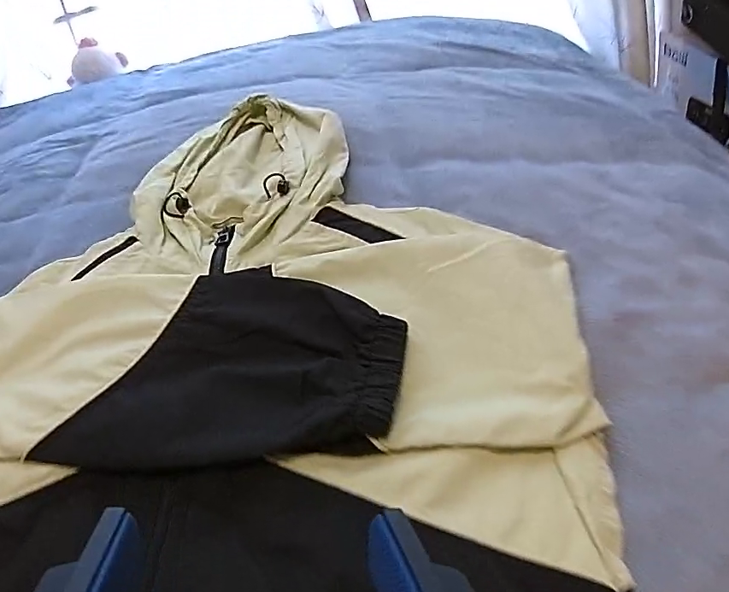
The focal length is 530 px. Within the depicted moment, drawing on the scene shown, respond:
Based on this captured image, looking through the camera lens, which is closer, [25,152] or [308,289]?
[308,289]

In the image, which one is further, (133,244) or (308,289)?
(133,244)

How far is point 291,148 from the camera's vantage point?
0.612 meters

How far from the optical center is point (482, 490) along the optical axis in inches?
11.13

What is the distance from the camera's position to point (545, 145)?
0.631 m

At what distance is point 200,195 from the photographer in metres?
0.562

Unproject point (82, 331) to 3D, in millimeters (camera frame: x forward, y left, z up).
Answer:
(410, 245, -26)

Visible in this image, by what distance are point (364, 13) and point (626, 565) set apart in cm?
128.1

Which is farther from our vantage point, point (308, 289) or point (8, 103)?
point (8, 103)

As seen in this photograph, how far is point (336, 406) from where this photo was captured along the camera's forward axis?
32.7cm

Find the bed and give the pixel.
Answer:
[720,478]

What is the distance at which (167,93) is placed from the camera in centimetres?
91.8

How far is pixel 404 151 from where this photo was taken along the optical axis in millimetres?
632

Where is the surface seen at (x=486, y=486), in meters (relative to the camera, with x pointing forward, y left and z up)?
(0.285, -0.075, -0.107)

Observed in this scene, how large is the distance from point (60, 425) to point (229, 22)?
1.200m

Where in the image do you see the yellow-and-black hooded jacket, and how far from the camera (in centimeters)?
[473,342], 37.3 centimeters

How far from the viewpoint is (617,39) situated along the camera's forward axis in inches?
42.82

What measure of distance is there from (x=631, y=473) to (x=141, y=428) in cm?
32.7

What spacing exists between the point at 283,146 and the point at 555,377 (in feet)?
1.466
